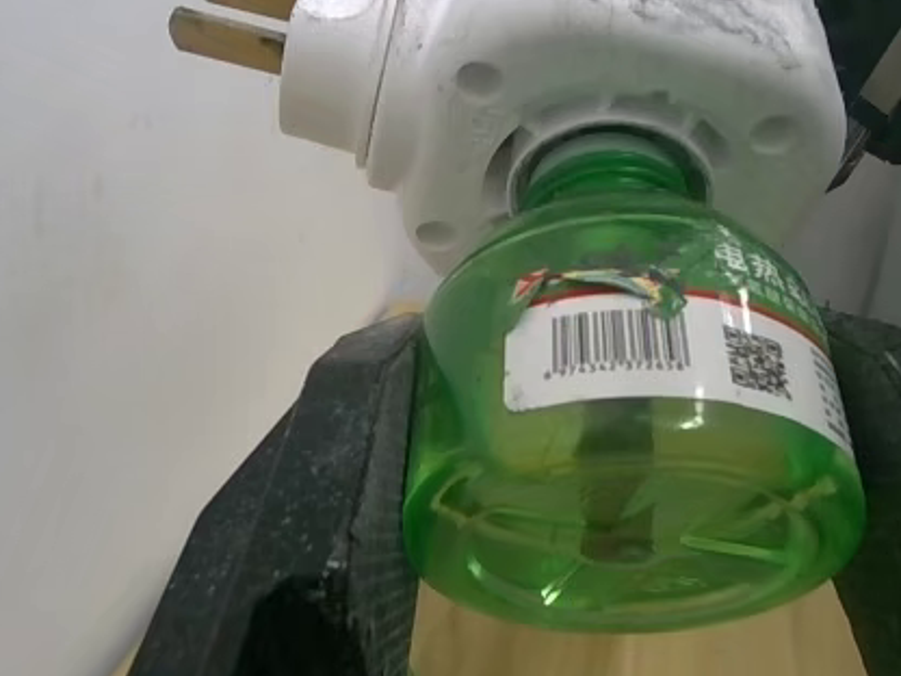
the green bottle located at 635,460 physical width (millimetres) = 35
the green bottle located at 635,460 length (millimetres) = 52
the green bottle located at 635,460 camera distance (millimetres) = 62
